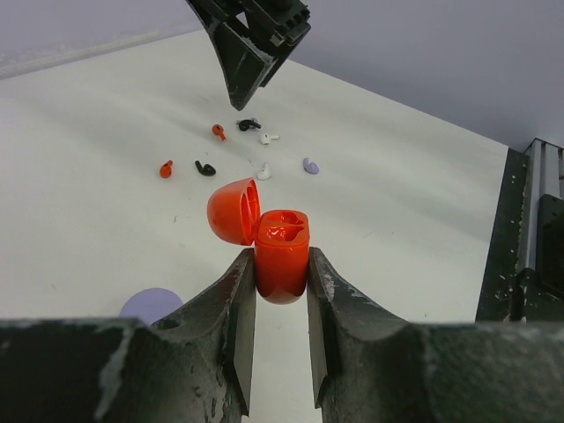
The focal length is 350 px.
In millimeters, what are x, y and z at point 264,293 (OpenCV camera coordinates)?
(-8, 31, 127)

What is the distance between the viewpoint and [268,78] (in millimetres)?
399

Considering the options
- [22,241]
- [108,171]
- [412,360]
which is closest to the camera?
[412,360]

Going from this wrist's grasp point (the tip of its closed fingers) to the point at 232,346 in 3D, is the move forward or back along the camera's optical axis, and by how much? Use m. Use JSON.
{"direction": "back", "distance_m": 0.076}

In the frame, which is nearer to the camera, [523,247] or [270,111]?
[523,247]

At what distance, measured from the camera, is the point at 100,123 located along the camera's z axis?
1.519 feet

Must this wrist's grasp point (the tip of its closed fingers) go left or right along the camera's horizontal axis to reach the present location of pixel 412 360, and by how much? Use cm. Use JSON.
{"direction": "right", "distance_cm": 1.6}

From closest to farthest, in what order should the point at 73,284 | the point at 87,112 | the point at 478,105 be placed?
the point at 73,284 < the point at 87,112 < the point at 478,105

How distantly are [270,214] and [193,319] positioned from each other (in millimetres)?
63

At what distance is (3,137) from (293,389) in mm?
441

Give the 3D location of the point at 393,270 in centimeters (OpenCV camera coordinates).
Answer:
(11.1, 6.2, 35.9)

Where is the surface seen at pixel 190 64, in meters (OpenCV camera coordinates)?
(-0.182, -0.276, 0.646)

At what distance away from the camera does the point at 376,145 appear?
538mm

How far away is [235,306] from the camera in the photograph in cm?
8.6

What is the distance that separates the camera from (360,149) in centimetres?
52.3

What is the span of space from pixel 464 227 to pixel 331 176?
0.18 meters

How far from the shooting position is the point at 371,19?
27.17 inches

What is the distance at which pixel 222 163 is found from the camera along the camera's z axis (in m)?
0.44

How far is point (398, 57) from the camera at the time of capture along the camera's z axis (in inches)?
27.61

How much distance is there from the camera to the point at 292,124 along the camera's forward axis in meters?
0.54

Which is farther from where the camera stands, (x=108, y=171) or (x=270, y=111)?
(x=270, y=111)

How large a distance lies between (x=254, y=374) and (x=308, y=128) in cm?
38.5

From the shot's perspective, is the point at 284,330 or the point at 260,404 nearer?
the point at 260,404

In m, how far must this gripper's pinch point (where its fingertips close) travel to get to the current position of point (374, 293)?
0.21

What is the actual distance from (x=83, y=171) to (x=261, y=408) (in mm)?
321

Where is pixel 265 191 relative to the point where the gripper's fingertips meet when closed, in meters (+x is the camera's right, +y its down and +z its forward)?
(-0.024, -0.042, 0.267)

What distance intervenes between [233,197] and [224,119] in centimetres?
43.0
